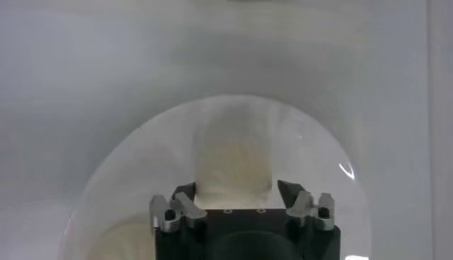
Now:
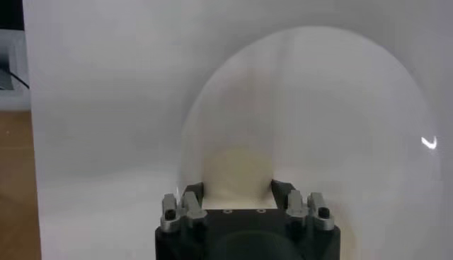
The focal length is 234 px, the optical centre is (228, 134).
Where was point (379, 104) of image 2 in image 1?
[306, 171]
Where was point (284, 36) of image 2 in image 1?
[202, 101]
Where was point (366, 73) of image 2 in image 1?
[292, 140]
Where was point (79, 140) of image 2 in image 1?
out of view
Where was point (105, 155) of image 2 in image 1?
out of view
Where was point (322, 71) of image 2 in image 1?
[244, 138]
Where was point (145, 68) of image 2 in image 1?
[31, 137]
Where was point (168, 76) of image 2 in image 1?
[62, 146]
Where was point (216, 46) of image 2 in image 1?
[123, 111]
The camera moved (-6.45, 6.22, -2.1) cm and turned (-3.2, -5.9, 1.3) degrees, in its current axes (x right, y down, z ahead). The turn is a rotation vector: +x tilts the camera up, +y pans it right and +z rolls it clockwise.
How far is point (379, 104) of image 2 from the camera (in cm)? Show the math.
In image 1: (306, 171)
Lens distortion: small
Corrected for the turn = (306, 171) rotated by (3.2, 5.9, -1.3) degrees = (334, 157)
Parallax in y = 157 - 104 = 53 px
Pixels from centre = 157 - 134 = 23 px
Depth = (focal length · move down - pixels from centre · move ahead) / parallax = (234 · 6.22 - 23 · (-2.1)) / 53 = (1455.48 - (-48.3)) / 53 = 1503.78 / 53 = 28.4 cm
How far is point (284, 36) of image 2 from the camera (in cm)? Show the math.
In image 1: (202, 101)
Lens distortion: small
Corrected for the turn = (202, 101) rotated by (3.2, 5.9, -1.3) degrees = (225, 88)
Parallax in x = 225 - 284 = -59 px
Pixels from centre = 225 - 228 = -3 px
Depth = (focal length · move right - pixels from centre · move ahead) / parallax = (234 · (-6.45) - (-3) · (-2.1)) / (-59) = (-1509.3 - 6.3) / (-59) = -1515.6 / (-59) = 25.7 cm
